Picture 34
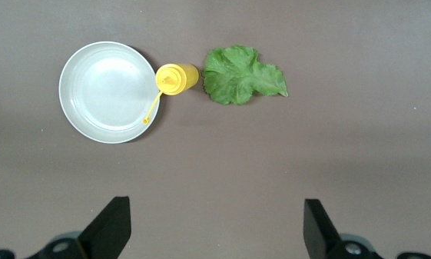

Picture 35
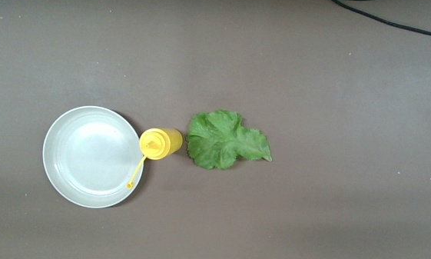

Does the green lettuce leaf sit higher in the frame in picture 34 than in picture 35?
yes

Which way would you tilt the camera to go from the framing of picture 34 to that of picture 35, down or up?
up

